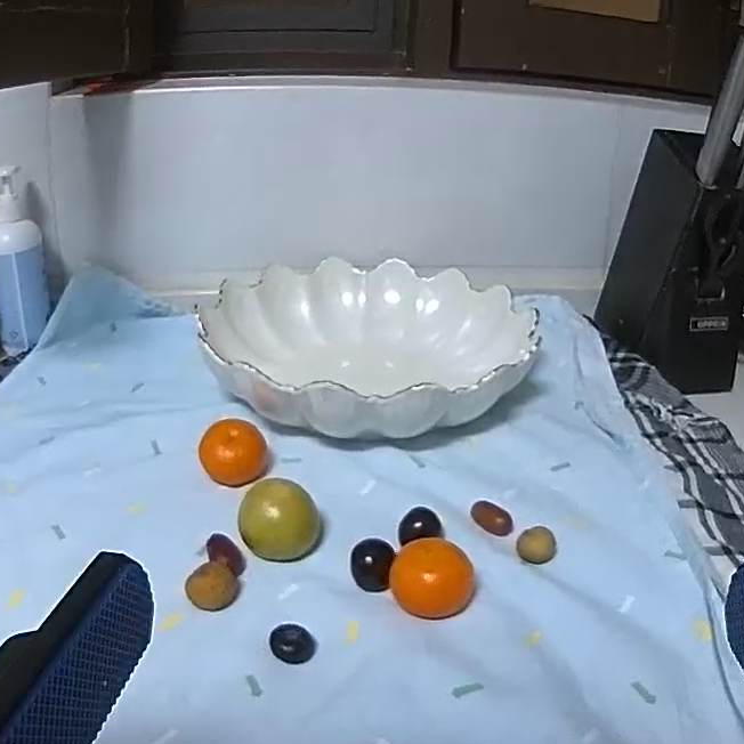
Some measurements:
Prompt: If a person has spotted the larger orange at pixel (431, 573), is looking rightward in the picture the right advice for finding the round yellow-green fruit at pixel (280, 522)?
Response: No

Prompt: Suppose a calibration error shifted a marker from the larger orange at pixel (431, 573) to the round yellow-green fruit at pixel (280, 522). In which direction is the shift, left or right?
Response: Left

